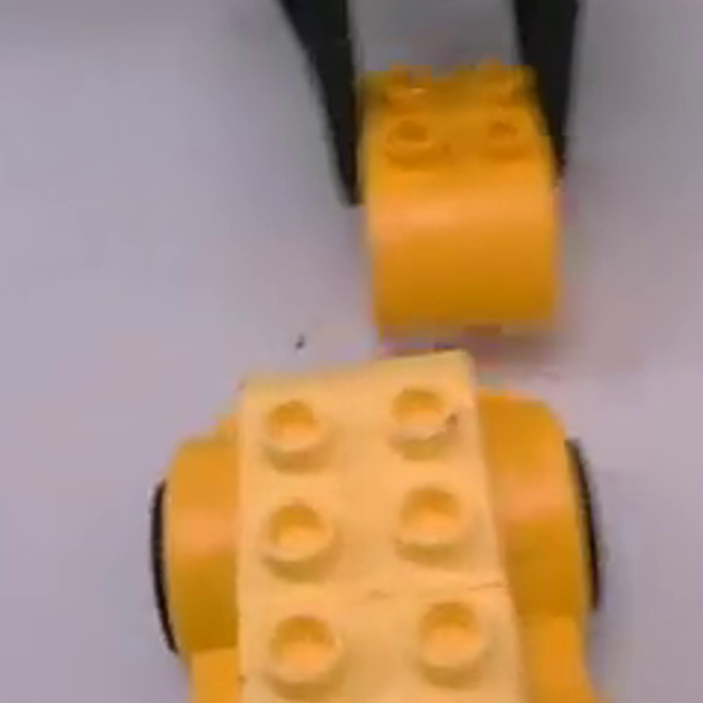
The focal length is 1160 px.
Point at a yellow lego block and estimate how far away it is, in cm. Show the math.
Pixel: (456, 149)
Opposite edges: (363, 205), (555, 193)
Size in pixels = sqrt((555 - 363)**2 + (205 - 193)**2) = 192 px
Real size ~ 3.2 cm
Depth = focal length * real size / size in pixels = 1160 * 3.2 / 192 = 19.3 cm
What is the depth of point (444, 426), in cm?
14.5
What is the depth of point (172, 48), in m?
0.291
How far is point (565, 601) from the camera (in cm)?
14.9
